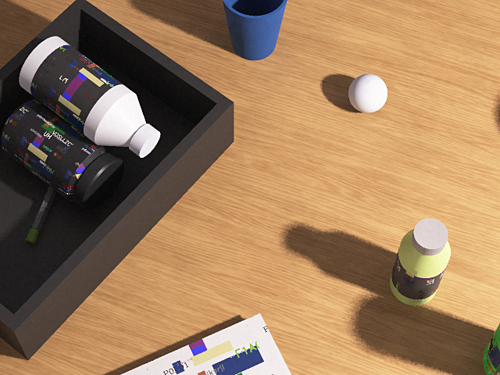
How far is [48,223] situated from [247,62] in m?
0.272

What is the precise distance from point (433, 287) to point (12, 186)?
423mm

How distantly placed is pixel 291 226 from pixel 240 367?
0.159 metres

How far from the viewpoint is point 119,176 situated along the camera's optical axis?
1.108 m

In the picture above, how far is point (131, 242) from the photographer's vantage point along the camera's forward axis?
108.9 cm

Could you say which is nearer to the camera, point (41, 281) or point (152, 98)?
point (41, 281)

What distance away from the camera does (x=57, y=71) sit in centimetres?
106.6

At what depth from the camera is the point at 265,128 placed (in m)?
1.167

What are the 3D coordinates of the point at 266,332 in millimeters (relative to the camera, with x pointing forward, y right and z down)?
(1045, 15, 133)

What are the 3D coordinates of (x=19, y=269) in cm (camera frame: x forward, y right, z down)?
(108.8, -22.0, 7.8)

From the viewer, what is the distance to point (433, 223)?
99.5 centimetres

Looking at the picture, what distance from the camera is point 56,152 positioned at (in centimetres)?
107.7

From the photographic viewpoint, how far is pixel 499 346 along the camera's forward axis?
0.985 m

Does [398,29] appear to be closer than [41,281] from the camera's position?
No

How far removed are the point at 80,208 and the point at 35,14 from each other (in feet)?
0.802

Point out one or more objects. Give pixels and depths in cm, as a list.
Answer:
- bottle [420,262]: 100.4 cm
- ball [367,93]: 114.5 cm

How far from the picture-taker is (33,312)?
3.257 feet

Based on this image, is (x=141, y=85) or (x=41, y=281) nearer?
(x=41, y=281)
